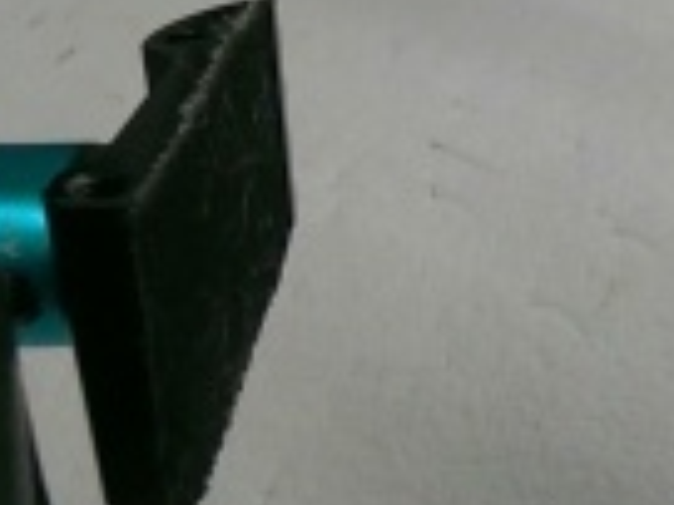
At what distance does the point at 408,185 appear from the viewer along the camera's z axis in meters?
0.194

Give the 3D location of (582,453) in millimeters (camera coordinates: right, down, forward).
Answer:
(37, 30, 159)

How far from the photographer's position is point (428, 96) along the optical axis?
0.676 feet

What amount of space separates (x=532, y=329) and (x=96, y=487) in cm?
7.0

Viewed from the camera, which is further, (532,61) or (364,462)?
(532,61)

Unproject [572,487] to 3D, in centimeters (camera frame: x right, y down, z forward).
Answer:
(3.4, 3.4, 15.7)

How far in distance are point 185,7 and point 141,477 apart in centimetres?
16.5

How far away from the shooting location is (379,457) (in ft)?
0.545

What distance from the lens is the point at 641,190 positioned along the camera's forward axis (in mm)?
184

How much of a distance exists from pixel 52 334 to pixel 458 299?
3.92 inches

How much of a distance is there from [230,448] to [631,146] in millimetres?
86

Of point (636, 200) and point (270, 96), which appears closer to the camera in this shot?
point (270, 96)

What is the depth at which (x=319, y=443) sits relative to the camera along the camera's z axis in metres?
0.170

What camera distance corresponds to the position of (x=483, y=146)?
197 millimetres

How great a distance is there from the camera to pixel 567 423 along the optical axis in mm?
163

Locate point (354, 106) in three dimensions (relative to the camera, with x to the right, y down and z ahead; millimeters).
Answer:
(4, -28, 208)

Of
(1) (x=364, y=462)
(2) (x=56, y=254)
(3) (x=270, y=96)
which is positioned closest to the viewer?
(2) (x=56, y=254)

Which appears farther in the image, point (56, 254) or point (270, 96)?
point (270, 96)

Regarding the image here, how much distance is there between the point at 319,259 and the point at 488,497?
0.052 meters

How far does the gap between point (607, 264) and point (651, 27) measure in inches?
2.27

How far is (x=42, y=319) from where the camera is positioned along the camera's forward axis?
88 mm

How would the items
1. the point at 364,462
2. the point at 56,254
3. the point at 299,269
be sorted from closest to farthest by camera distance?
the point at 56,254 < the point at 364,462 < the point at 299,269

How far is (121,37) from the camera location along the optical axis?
0.232 meters
